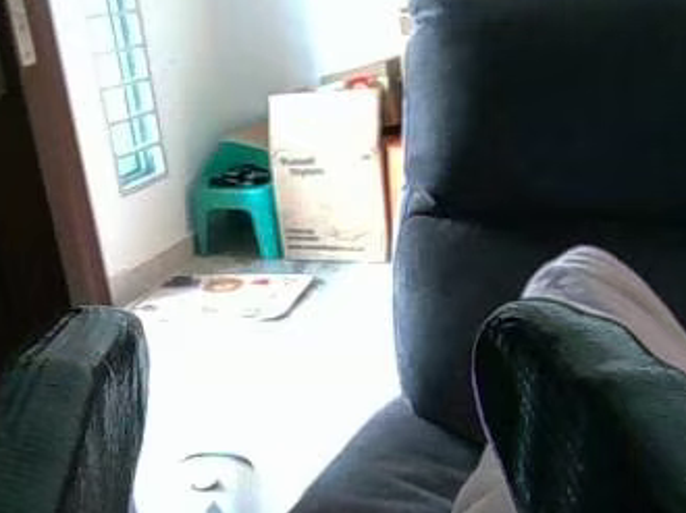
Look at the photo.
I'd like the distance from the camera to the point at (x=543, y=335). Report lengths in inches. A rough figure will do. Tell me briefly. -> Measured from the camera, the point at (x=543, y=335) is 4 inches away.
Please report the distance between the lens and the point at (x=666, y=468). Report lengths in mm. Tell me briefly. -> From the lens, the point at (x=666, y=468) is about 66 millimetres away.
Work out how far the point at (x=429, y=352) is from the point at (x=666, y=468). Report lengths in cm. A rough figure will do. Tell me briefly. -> The Euclidean distance from the point at (x=429, y=352) to the point at (x=666, y=468) measures 66 centimetres.
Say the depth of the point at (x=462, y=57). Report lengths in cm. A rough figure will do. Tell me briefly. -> The distance between the lens and the point at (x=462, y=57) is 72 centimetres.
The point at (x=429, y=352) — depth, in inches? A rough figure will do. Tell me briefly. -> The distance between the lens and the point at (x=429, y=352) is 28 inches.
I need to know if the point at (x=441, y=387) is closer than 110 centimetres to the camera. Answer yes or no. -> yes
